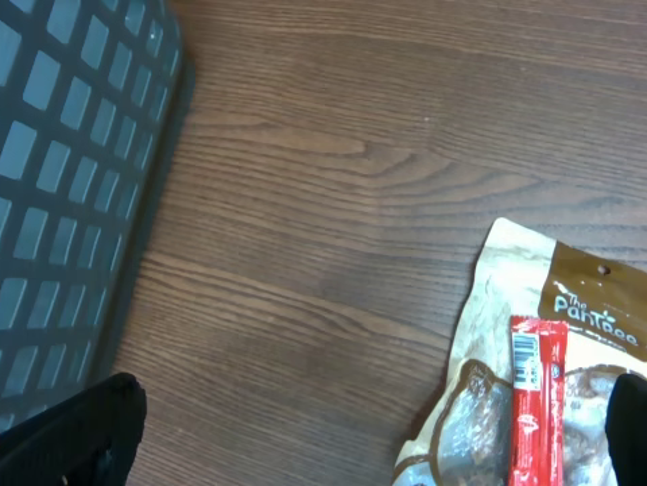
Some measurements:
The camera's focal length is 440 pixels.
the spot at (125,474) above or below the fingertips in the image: below
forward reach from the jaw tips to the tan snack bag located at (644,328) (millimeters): 150
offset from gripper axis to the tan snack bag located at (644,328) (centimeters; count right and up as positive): [17.1, -9.4]
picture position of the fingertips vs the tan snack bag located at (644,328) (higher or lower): lower
